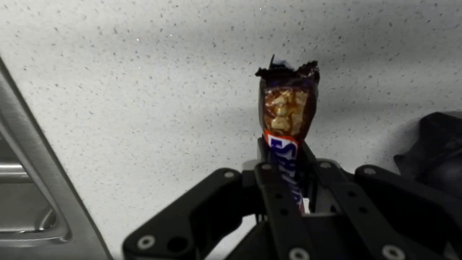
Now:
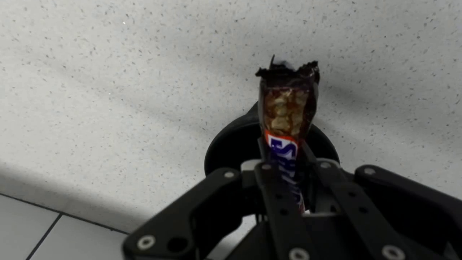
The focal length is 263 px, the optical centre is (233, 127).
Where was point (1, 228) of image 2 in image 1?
out of view
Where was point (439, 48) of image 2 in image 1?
out of view
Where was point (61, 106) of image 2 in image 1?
hidden
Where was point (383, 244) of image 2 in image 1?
on the gripper
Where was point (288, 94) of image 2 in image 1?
moved
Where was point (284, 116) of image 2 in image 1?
moved
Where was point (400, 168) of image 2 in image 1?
out of view
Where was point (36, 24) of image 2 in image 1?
[202, 135]
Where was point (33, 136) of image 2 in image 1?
hidden
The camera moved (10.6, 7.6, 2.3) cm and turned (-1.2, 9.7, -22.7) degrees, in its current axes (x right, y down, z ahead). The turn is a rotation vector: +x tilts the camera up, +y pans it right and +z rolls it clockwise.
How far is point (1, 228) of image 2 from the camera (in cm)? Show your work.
In image 1: out of view, so can't triangulate
Depth ≈ 38.0 cm
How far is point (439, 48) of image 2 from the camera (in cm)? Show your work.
In image 1: out of view, so can't triangulate
Depth ≈ 22.0 cm
